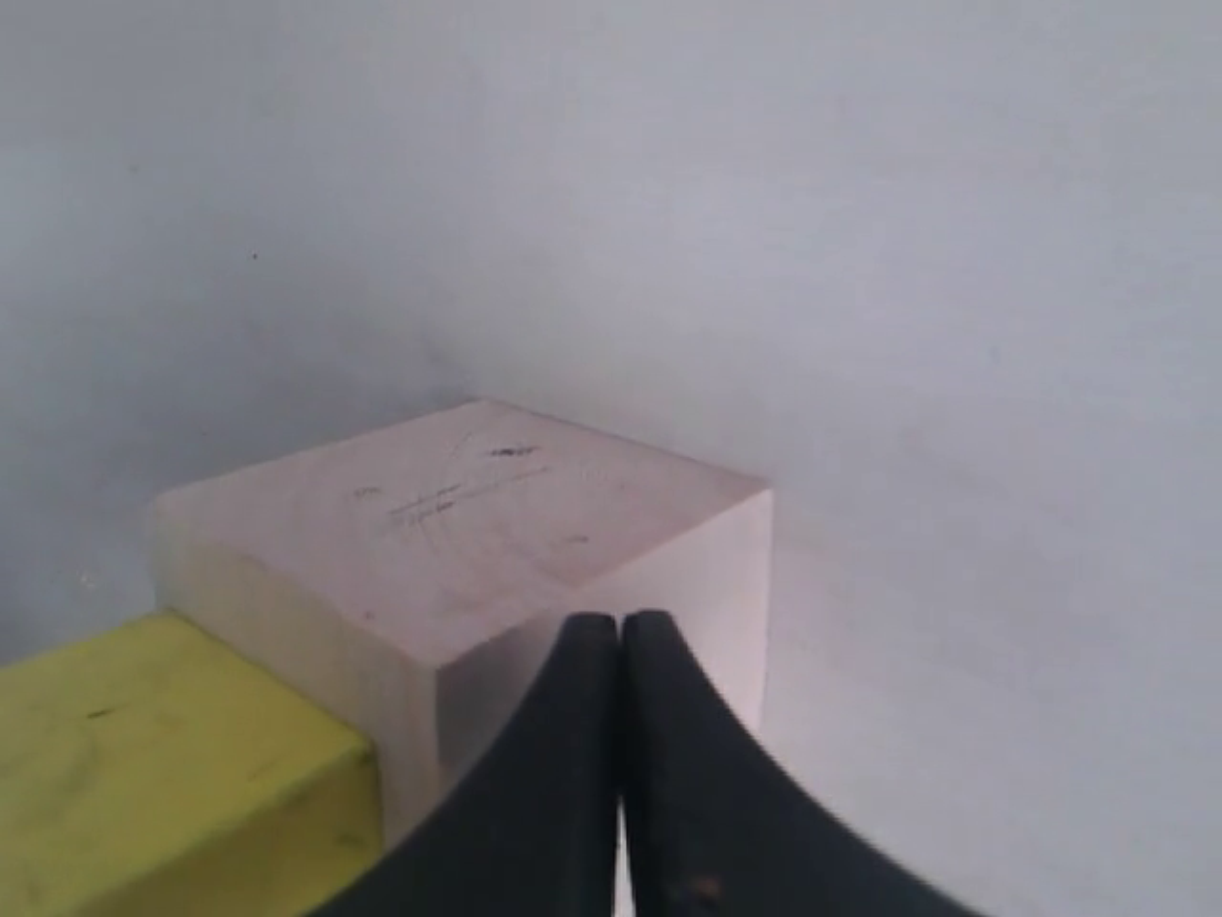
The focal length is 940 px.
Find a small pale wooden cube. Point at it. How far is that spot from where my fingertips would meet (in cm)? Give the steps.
Where the fingertips would meet: at (620, 686), depth ≈ 12.0 cm
Small pale wooden cube: at (401, 568), depth ≈ 13.9 cm
Forward = object depth − fingertip depth = 13.9 − 12.0 = 1.9 cm
Right of the fingertips ≈ -3.2 cm
Down from the fingertips ≈ -1.2 cm
Straight-line distance = √(forward² + right² + down²) = √(1.9² + (-3.2)² + (-1.2)²) = 3.9 cm
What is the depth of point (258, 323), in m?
0.282
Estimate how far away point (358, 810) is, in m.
0.128
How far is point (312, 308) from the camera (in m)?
0.261
